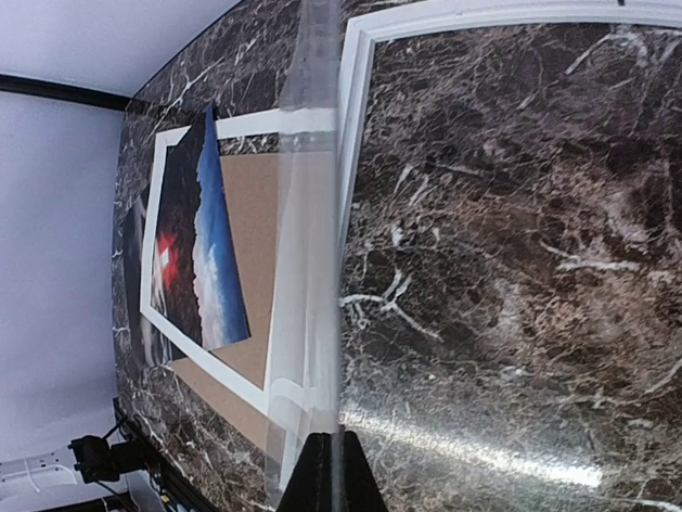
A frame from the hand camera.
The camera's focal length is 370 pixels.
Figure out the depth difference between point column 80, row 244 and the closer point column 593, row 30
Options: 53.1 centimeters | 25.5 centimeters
53.1 centimeters
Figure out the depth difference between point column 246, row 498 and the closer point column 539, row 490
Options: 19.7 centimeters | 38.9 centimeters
19.7 centimeters
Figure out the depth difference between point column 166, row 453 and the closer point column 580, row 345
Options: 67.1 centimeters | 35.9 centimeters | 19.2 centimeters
35.9 centimeters
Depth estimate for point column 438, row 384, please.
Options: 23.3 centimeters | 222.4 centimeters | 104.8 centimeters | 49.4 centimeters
23.3 centimeters
